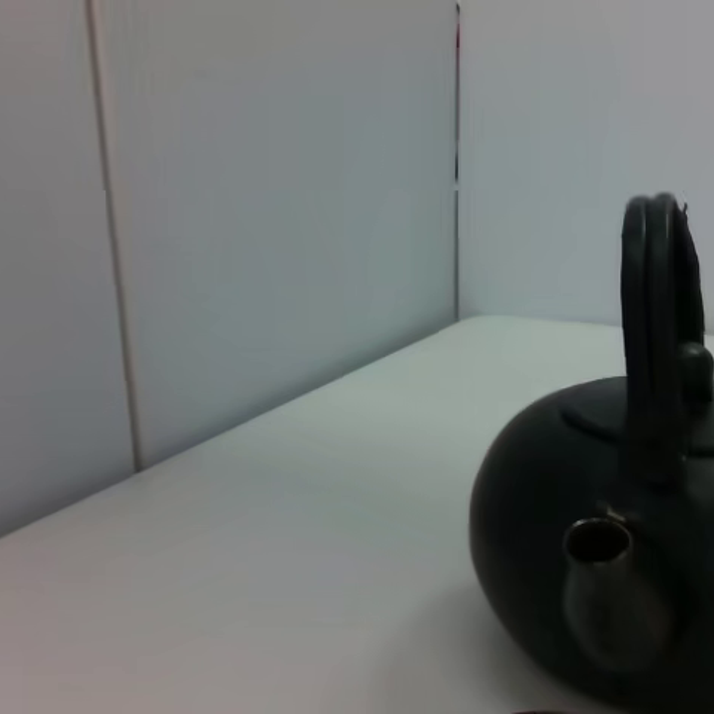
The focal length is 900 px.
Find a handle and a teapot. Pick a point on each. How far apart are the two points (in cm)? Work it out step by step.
Handle: at (668, 363), depth ≈ 25.6 cm
Teapot: at (646, 502), depth ≈ 25.4 cm
Offset in the image plane ≈ 3.9 cm
Depth offset = 25.6 - 25.4 = 0.2 cm
Distance = √(offset in the image plane² + depth offset²) = √(3.9² + 0.2²) = 3.9 cm
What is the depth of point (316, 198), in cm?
60.8
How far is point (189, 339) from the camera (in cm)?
52.3
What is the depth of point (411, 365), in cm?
67.4
